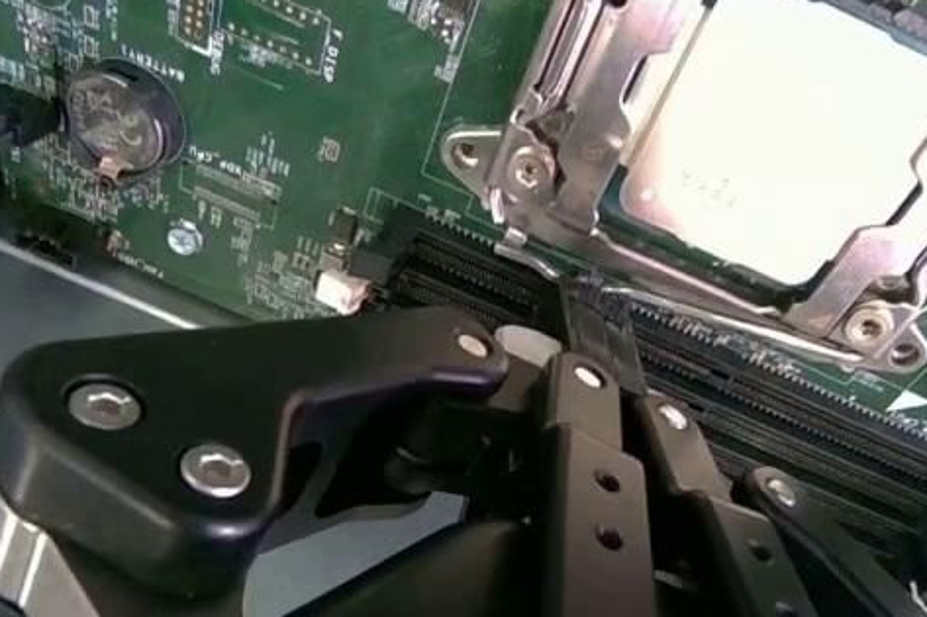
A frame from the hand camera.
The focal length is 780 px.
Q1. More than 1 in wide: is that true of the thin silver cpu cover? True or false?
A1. true

